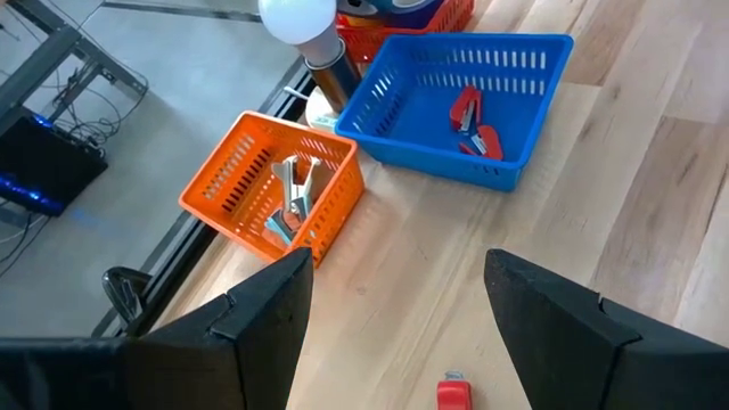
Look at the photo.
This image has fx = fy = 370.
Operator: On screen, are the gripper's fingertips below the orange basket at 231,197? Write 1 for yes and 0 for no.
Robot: 1.
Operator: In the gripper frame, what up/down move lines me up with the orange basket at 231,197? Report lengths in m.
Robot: The gripper should go 0.06 meters down.
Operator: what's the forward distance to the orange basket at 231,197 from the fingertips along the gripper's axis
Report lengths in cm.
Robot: That'd be 26 centimeters.
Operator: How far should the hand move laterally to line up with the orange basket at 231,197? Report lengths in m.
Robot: Close to 0.15 meters left.
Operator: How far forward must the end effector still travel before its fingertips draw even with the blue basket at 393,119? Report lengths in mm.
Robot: It's 259 millimeters.
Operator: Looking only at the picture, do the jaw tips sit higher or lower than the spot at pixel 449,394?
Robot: The jaw tips are higher in the picture.
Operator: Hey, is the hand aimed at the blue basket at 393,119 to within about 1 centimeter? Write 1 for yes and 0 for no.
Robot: 0
